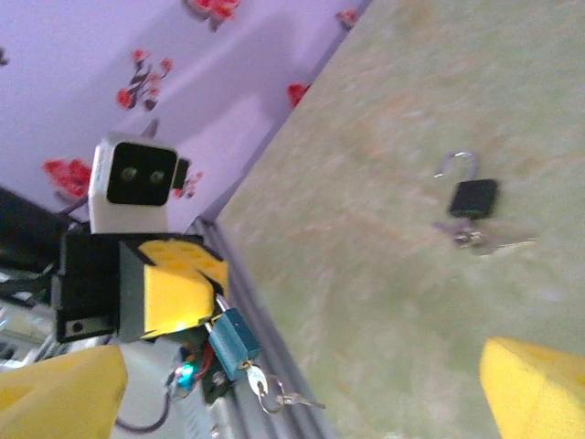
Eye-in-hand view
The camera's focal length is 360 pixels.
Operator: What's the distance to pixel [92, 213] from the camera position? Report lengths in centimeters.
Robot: 22.2 centimeters, roughly.
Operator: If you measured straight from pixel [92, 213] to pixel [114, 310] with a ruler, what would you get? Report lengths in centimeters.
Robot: ~6.2 centimeters
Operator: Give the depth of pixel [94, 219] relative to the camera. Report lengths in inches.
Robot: That's 8.7 inches.
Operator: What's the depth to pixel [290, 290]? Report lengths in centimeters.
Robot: The camera is 39.2 centimeters from pixel [290, 290].
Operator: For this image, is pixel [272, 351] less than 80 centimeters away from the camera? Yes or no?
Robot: yes
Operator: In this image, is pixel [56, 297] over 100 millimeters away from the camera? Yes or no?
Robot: yes
